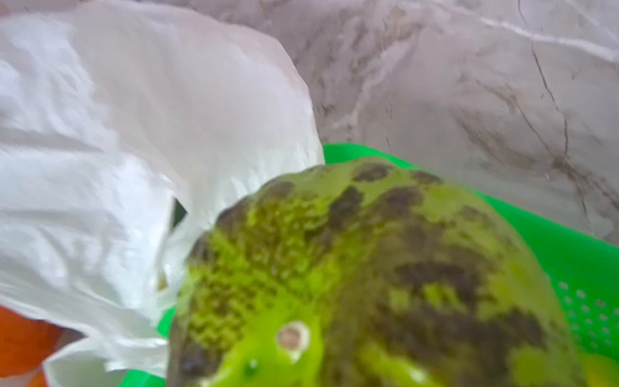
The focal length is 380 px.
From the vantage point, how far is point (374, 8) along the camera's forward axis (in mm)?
386

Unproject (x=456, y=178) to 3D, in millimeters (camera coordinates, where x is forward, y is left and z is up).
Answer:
(275, -114, 11)

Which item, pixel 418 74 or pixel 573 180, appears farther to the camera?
pixel 418 74

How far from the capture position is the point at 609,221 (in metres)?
0.21

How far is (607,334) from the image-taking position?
15.2cm

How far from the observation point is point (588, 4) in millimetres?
269

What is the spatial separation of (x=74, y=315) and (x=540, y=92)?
1.041ft

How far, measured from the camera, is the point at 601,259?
137 mm

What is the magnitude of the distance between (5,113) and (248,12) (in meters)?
0.35

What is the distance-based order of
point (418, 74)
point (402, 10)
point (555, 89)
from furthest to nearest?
1. point (402, 10)
2. point (418, 74)
3. point (555, 89)

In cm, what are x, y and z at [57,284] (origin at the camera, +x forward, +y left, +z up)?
(19.6, 11.0, -3.7)

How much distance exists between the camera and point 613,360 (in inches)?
6.12

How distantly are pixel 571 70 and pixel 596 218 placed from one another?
0.11 m

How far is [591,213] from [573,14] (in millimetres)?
165

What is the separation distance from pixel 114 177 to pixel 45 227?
3.5cm

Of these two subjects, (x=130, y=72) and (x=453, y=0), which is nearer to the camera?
(x=130, y=72)

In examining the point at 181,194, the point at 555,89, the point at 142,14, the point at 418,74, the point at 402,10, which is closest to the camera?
the point at 181,194

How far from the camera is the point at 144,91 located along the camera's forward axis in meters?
0.20

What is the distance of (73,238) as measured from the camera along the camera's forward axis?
195 millimetres

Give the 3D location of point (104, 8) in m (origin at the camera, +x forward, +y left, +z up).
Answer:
(0.215, 0.105, 0.092)

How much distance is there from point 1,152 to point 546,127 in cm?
31.4

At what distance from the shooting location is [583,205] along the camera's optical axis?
0.22m
